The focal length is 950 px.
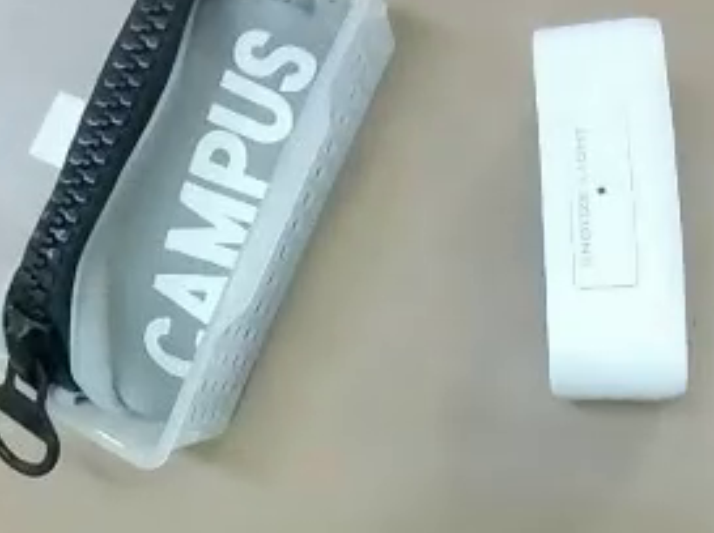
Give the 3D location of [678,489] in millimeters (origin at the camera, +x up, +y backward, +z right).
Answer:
(-87, -356, 130)

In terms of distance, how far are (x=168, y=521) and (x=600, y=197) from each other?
236mm

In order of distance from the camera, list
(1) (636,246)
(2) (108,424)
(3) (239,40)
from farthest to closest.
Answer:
1. (3) (239,40)
2. (2) (108,424)
3. (1) (636,246)

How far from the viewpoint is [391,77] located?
0.414 m

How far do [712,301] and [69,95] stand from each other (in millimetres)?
317

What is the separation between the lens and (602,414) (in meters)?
0.368

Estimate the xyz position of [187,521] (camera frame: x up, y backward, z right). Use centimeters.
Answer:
(-11.3, -40.4, -7.5)

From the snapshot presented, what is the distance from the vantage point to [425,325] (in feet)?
1.285

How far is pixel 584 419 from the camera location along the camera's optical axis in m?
0.370

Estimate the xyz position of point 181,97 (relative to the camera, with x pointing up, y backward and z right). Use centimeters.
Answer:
(6.6, -36.0, -6.7)

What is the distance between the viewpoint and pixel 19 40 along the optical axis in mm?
470

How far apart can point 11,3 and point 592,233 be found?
33.7 centimetres

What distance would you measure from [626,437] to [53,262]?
0.230m

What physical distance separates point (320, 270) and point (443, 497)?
110 millimetres

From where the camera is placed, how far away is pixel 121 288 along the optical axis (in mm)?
353

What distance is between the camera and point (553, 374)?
0.314 m

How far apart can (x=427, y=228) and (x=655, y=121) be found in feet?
0.385

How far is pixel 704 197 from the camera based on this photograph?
1.221ft

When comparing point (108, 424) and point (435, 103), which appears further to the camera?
point (435, 103)

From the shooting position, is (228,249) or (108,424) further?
(228,249)

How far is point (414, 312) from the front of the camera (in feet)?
1.292

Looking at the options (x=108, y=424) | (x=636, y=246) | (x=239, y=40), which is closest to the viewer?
(x=636, y=246)

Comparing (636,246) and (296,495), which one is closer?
(636,246)
